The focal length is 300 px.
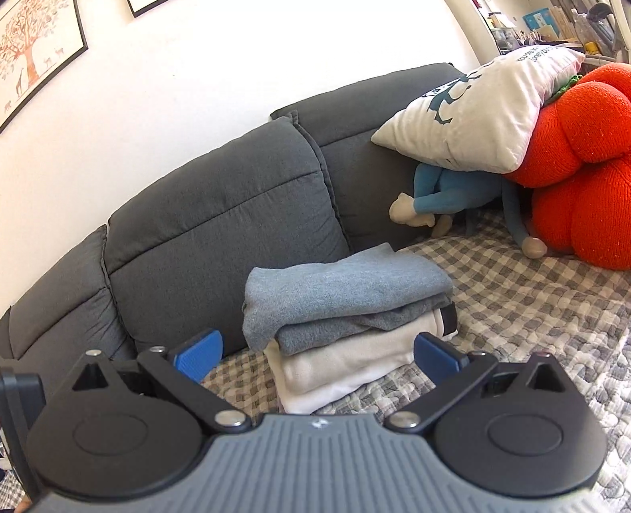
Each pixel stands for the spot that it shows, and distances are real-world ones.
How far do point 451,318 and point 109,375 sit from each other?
1.155ft

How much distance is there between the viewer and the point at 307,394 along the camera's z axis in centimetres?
32.8

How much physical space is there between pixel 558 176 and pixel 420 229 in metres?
0.319

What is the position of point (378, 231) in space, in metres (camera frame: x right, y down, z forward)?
(0.131, -0.053, 0.613)

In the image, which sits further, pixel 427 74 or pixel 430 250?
pixel 427 74

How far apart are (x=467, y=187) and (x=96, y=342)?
890mm

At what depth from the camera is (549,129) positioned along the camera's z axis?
0.287 metres

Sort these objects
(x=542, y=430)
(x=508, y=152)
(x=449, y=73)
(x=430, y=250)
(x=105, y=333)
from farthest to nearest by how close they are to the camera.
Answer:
(x=449, y=73) → (x=105, y=333) → (x=430, y=250) → (x=508, y=152) → (x=542, y=430)

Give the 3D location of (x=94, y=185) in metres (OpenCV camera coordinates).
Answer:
(-0.692, -0.226, 0.722)

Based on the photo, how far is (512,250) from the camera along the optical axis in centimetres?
39.3

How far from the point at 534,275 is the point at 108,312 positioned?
86.8 centimetres

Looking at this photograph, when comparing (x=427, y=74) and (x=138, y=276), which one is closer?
(x=138, y=276)

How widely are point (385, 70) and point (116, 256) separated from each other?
3.225ft

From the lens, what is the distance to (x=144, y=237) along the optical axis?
1.965ft

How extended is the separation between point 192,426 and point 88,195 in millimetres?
990

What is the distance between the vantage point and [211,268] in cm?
56.4

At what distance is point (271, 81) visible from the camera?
30.59 inches

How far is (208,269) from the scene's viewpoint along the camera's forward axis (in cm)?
56.4

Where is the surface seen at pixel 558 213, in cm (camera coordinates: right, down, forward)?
(34.6, -6.3, 31.5)

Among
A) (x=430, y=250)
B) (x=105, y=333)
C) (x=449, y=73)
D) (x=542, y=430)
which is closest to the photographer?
(x=542, y=430)

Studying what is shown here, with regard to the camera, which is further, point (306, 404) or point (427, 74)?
point (427, 74)

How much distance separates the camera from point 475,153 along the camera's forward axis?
368 mm

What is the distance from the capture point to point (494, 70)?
36.1cm
